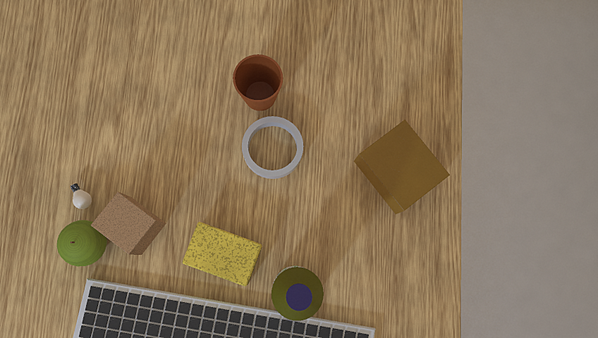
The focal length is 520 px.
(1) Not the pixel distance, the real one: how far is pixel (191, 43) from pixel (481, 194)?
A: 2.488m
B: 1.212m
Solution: B: 1.212m
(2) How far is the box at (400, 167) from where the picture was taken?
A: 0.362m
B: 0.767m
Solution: B: 0.767m
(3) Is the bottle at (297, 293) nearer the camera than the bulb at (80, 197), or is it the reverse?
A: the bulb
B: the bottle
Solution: B: the bottle
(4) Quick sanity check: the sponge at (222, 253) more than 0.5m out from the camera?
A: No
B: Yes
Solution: B: Yes
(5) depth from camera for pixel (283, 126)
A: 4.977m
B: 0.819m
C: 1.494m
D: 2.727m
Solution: B: 0.819m
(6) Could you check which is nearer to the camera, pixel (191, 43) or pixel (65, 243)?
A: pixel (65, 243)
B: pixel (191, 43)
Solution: A: pixel (65, 243)
